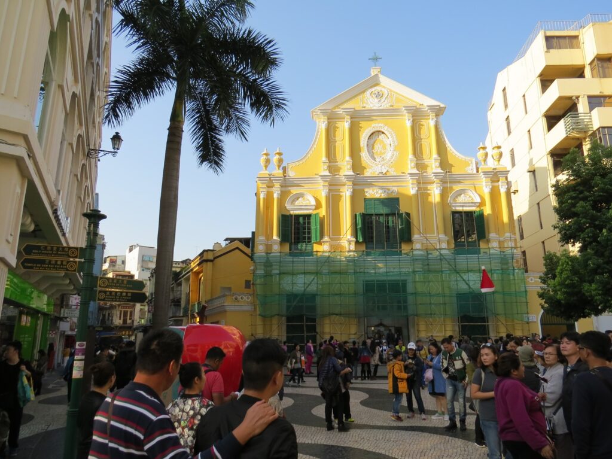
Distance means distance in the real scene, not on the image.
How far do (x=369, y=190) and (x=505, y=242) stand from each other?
798 centimetres

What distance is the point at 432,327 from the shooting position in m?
23.9

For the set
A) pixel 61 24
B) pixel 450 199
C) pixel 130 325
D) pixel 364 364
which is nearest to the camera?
pixel 61 24

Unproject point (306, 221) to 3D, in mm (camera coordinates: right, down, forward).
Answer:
(36, -445, 26391)

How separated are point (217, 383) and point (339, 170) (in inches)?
909

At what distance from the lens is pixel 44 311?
15636 millimetres

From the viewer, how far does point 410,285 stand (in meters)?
24.3

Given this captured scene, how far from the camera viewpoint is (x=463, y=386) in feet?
27.4

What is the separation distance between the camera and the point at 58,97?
9.19 m

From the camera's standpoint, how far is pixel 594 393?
3284 mm

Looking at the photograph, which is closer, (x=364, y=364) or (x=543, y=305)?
(x=364, y=364)

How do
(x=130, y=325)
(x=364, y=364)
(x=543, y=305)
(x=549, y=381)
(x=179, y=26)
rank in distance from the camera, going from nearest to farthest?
(x=549, y=381) → (x=179, y=26) → (x=364, y=364) → (x=543, y=305) → (x=130, y=325)

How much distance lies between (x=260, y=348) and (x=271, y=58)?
1080 centimetres

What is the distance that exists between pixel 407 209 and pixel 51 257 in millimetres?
22131

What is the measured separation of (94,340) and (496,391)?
18.2ft

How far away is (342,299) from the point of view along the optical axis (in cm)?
2431

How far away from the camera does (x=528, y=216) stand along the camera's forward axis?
31.6 m

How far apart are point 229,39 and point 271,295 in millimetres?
15301

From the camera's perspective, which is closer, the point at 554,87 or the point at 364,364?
the point at 364,364

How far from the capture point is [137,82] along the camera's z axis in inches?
454

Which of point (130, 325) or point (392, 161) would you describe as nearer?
point (392, 161)

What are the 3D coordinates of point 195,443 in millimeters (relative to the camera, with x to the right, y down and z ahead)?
(-569, 1106, 2384)

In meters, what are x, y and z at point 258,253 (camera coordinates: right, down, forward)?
(-2.65, 1.32, 25.55)
